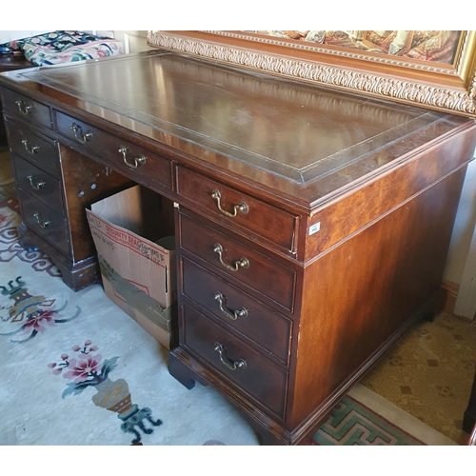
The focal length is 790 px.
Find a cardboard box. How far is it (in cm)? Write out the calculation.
Pixel: (137, 258)
Edges: (122, 191), (164, 346)
Apparent span = sqrt((164 - 122)^2 + (346 - 191)^2) = 161 px
True span ≈ 50.5 cm
Depth = focal length * true span / apparent span = 790 * 50.5 / 161 = 247.8 cm
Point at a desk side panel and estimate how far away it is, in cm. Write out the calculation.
Pixel: (368, 295)
Edges: (287, 423), (464, 168)
Apparent span = sqrt((464 - 287)^2 + (423 - 168)^2) = 310 px
True span ≈ 83.2 cm
Depth = focal length * true span / apparent span = 790 * 83.2 / 310 = 212.0 cm
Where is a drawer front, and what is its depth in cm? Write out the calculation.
Pixel: (241, 208)
Edges: (178, 178), (296, 240)
Apparent span = sqrt((296 - 178)^2 + (240 - 178)^2) = 133 px
True span ≈ 31.1 cm
Depth = focal length * true span / apparent span = 790 * 31.1 / 133 = 184.7 cm
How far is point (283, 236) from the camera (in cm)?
178.9
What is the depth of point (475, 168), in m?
2.372
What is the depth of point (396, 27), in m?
2.194
